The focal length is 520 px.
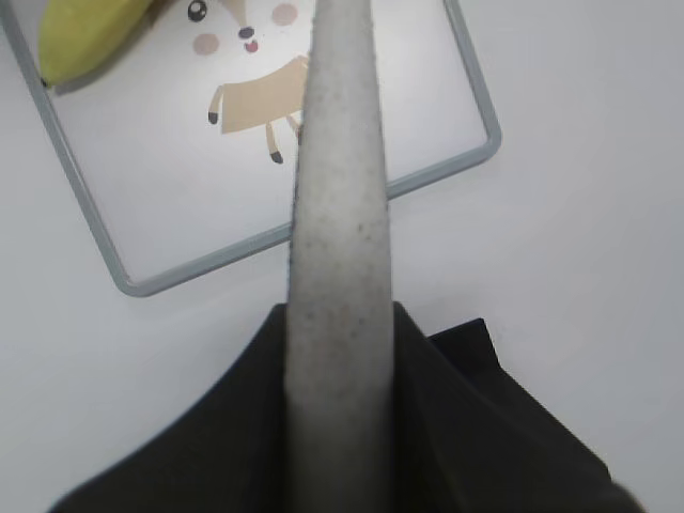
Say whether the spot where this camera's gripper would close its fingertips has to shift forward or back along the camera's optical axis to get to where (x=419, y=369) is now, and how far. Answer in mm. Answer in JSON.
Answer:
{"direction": "back", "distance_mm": 33}

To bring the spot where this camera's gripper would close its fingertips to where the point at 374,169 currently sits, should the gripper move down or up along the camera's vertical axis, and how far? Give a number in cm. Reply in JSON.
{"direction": "up", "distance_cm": 3.8}

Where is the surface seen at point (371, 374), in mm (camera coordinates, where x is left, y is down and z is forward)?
(-5, 23, 88)

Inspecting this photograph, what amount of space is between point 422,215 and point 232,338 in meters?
0.128

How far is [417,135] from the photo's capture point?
0.283 meters

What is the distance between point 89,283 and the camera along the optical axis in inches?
11.47

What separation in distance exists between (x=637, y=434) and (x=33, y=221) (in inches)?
14.46

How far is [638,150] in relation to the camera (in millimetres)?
293

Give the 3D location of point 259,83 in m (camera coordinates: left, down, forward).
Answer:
(0.045, -0.080, 0.276)

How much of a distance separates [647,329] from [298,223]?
289mm

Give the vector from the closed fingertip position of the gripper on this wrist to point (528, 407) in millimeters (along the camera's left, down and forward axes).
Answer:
(-90, 57, 134)

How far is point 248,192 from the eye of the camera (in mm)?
283

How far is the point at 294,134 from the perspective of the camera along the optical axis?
0.918 ft

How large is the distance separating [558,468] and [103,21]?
0.260m

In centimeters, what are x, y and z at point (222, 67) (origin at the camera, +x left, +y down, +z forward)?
(6.3, -8.8, 27.4)

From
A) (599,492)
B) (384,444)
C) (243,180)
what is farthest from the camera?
(243,180)

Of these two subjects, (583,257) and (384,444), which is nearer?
(384,444)

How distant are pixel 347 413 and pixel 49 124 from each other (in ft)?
0.861

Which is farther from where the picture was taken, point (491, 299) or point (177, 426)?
point (491, 299)

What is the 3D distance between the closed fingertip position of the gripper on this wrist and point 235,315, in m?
0.187

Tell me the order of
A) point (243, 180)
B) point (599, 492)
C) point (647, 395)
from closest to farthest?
point (599, 492)
point (243, 180)
point (647, 395)

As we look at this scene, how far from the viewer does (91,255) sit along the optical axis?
289 mm

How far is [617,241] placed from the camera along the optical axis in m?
0.300

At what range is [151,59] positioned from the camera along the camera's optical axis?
0.272 m

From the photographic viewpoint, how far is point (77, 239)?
28.8 centimetres

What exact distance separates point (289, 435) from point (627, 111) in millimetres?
280
